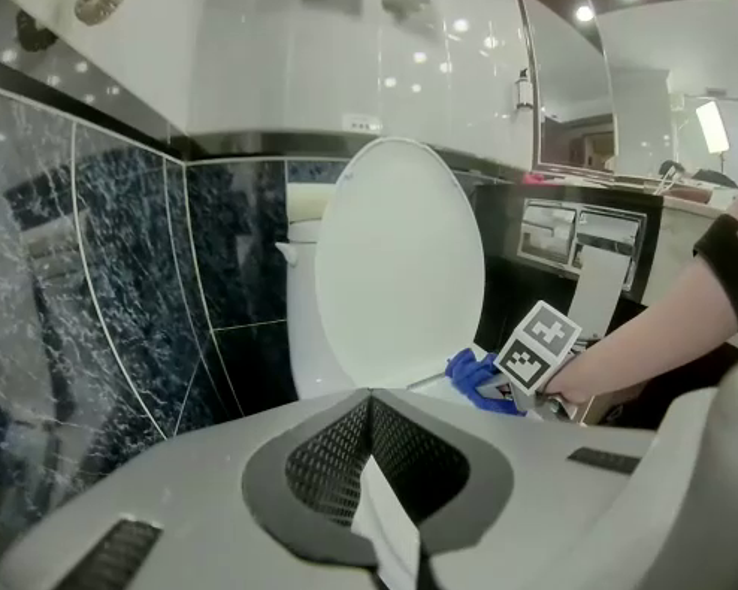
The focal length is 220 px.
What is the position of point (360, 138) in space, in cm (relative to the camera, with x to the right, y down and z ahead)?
(-2.1, -38.2, 47.7)

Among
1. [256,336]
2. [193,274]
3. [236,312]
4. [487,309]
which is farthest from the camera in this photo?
[487,309]

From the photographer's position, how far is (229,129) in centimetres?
36.6

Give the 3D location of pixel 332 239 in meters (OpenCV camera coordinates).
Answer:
(-0.054, -0.081, 0.323)

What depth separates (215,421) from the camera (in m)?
0.416

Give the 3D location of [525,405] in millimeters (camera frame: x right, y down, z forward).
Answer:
(216, 158, 265)

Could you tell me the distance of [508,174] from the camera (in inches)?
27.37

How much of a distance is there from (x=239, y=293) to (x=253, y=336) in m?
0.127

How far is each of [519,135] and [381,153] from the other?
0.741 m

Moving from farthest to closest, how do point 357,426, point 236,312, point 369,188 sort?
point 236,312 > point 369,188 > point 357,426

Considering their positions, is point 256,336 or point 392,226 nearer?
point 392,226

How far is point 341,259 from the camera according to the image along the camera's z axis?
33.4 cm

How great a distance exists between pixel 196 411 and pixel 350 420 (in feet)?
1.407

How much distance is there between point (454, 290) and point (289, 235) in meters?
0.356

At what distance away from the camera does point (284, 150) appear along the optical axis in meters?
0.428

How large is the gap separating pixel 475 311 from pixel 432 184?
0.897 ft

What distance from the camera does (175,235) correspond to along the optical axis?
0.340 meters

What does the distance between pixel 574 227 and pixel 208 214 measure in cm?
84.2

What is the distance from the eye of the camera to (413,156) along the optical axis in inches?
14.09

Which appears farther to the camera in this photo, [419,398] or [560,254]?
[560,254]

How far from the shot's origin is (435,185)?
0.382m

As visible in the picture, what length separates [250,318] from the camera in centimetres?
54.4

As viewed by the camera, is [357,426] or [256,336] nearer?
[357,426]
